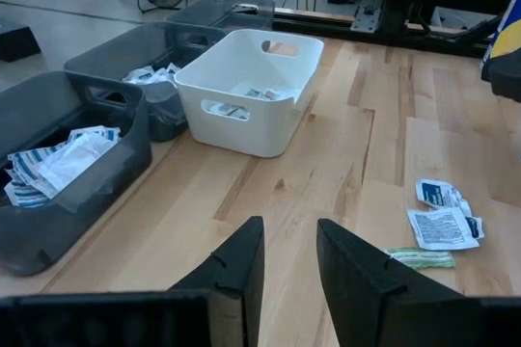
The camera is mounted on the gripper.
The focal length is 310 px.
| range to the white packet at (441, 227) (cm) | 29.2 |
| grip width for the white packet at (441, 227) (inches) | 1.9 |
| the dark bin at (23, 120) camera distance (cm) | 33.2 |
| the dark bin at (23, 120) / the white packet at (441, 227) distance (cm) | 44.1 |
